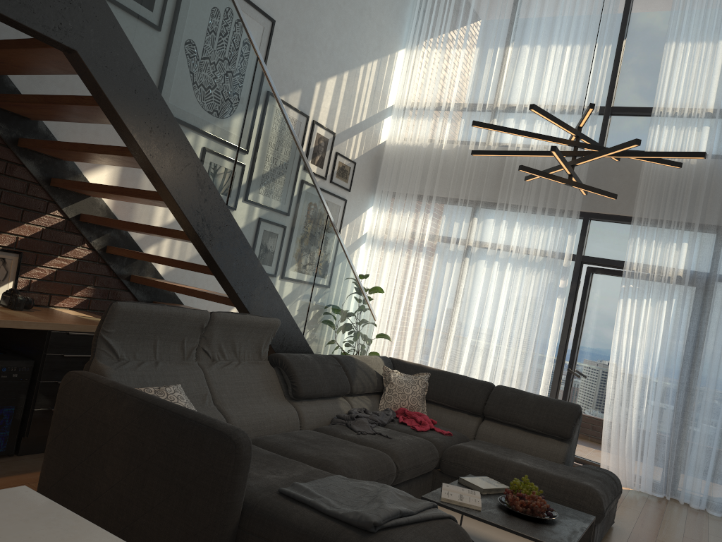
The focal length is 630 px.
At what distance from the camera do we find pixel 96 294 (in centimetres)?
433

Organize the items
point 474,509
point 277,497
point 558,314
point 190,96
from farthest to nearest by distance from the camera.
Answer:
point 558,314 → point 190,96 → point 474,509 → point 277,497

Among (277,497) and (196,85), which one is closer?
(277,497)

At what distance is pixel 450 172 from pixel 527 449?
3413 millimetres

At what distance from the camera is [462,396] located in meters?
4.75

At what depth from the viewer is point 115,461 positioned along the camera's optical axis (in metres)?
2.52

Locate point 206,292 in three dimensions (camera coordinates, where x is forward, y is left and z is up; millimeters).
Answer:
(4165, 1031, -143)

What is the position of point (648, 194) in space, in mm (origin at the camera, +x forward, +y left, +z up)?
(5803, -2667, 710)

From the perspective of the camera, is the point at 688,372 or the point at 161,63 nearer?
the point at 161,63

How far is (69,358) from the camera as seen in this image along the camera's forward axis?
3539 mm

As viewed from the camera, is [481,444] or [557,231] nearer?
[481,444]

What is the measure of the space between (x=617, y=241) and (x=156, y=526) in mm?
5221

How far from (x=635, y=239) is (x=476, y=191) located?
5.52 ft

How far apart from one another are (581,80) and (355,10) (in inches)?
95.0

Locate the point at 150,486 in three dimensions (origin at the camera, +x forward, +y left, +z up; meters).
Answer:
(2.41, 0.81, -0.83)

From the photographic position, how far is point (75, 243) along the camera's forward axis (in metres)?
4.13

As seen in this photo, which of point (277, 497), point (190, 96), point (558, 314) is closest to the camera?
point (277, 497)

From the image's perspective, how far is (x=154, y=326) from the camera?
10.1 feet

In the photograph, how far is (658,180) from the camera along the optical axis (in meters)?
5.79

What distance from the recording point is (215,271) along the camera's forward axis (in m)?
3.66

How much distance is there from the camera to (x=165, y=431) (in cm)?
242

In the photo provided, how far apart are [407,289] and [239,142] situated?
3.58 meters

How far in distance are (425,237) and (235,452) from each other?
191 inches
